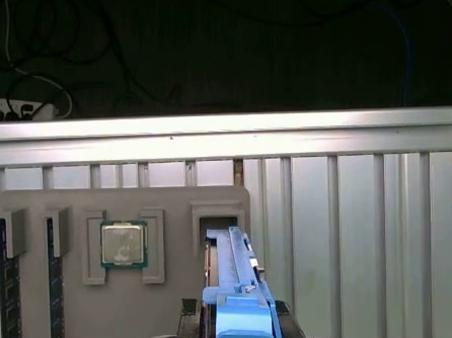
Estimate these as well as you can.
In the camera image, which way should you not move to go from the processor chip at (x=125, y=244) toward the disk, left or right?
=> left
Viewed in portrait after a clockwise quarter-turn, does the processor chip at (x=125, y=244) lie toward the top or bottom?
=> top
Does `assert z(the processor chip at (x=125, y=244)) <= z(the disk)` pass, with z the distance along the camera's optical axis?
=> no
Which direction should the processor chip at (x=125, y=244) be pushed, toward the camera or away from the camera, so it ends up the same distance from the lens as the disk?
=> toward the camera
